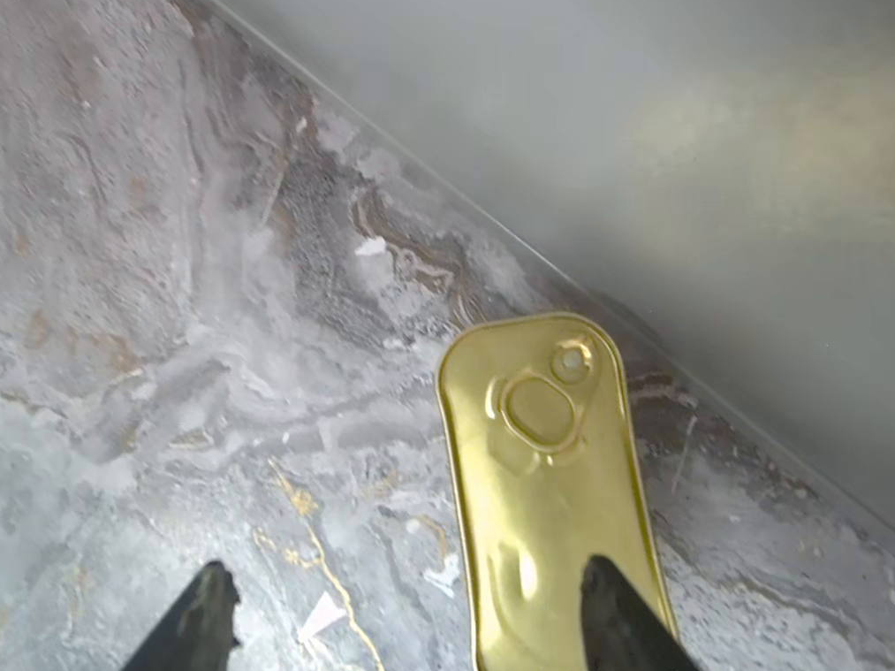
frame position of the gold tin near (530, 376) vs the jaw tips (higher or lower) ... Higher.
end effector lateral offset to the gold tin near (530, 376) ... Right 1.6 in.
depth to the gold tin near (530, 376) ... 7.0 in.
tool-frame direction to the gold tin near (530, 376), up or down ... Down.
